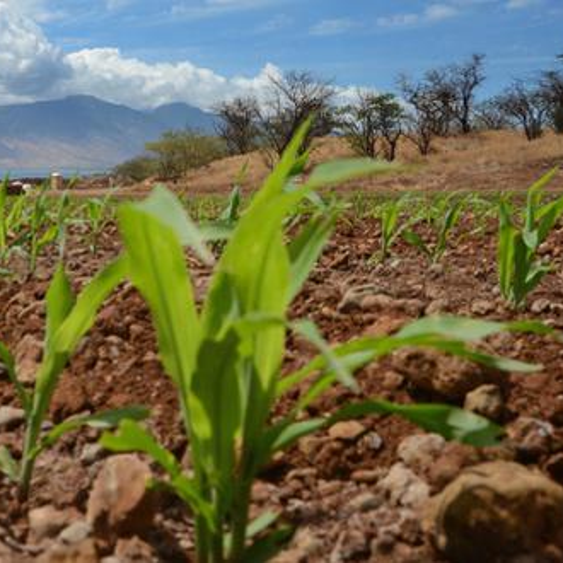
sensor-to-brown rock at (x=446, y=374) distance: 31 inches
